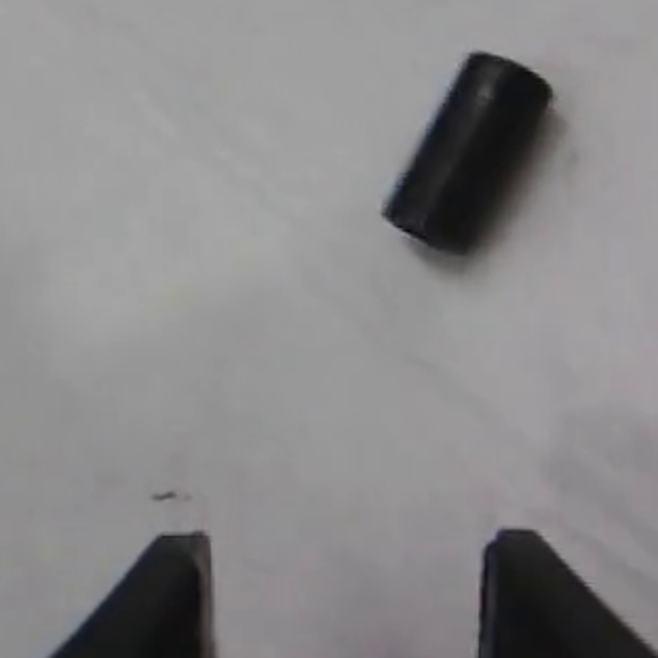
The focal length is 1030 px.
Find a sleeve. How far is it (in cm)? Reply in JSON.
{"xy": [469, 152], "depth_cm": 18.0}
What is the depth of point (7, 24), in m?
0.239
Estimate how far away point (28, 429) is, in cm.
22.0
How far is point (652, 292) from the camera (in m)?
0.183
